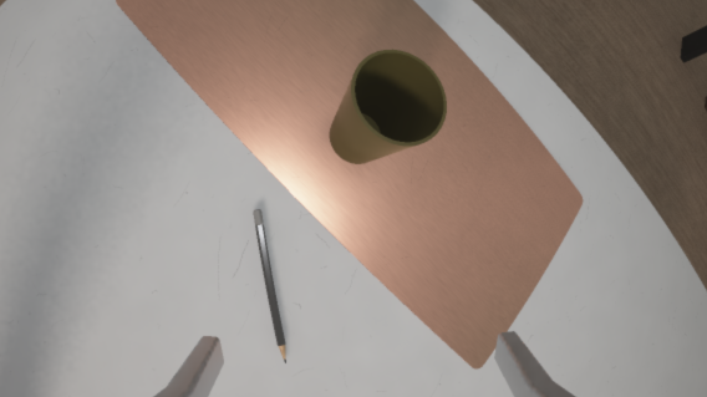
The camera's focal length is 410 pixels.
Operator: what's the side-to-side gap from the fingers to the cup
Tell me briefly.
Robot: I'd say 3.2 cm right.
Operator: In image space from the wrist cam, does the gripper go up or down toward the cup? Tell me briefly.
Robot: Up from the camera's view.
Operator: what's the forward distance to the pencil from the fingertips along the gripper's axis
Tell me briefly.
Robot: It's 22.6 cm.
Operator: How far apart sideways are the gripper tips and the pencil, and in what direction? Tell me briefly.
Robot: Probably 7.9 cm left.
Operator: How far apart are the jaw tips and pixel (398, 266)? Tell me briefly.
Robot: It's 29.1 cm.
